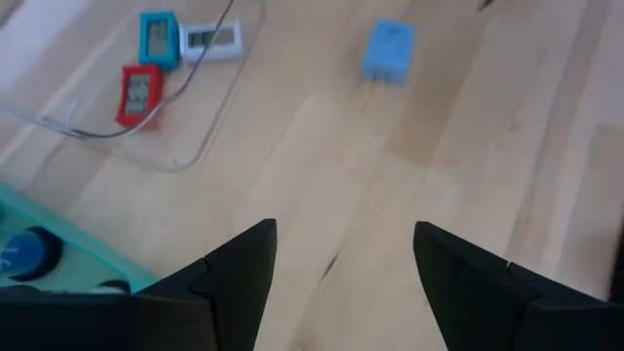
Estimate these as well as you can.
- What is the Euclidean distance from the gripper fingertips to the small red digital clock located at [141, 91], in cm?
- I'd put it at 29.1 centimetres.
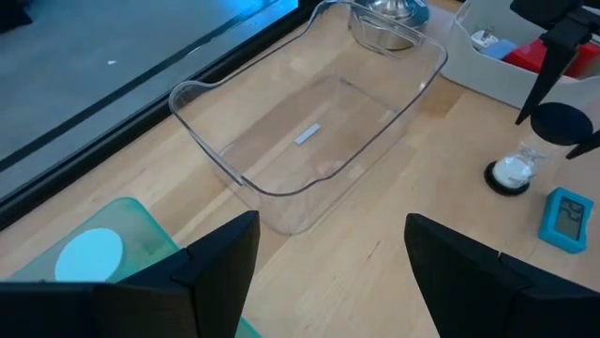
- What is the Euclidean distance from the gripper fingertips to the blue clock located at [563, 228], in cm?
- I'd put it at 32.2 centimetres.
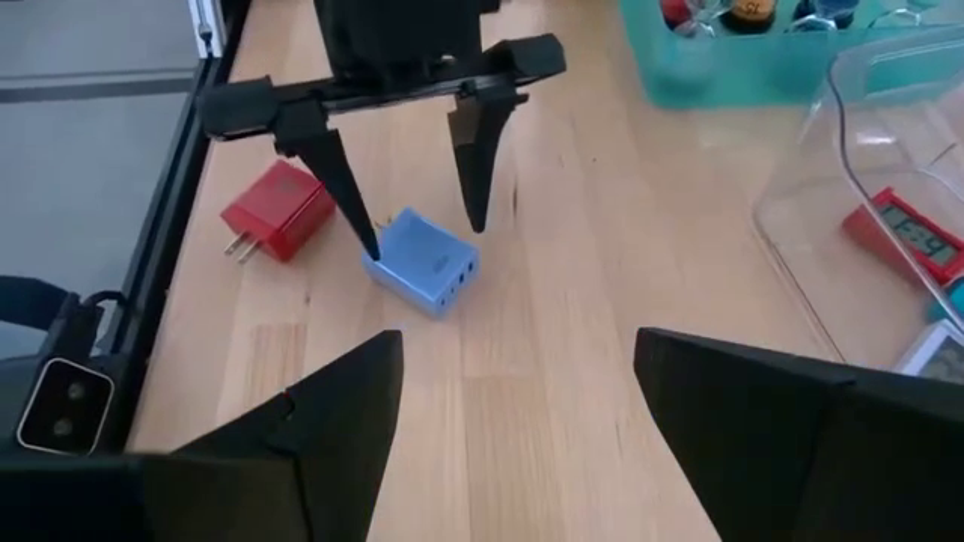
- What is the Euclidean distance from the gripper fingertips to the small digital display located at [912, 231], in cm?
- I'd put it at 32.9 centimetres.
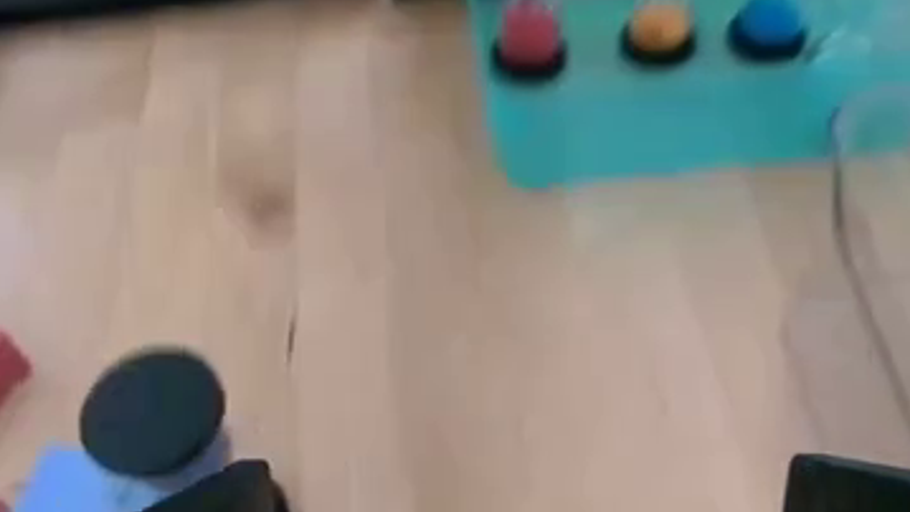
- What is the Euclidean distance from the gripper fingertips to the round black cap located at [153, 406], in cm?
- I'd put it at 19.1 centimetres.
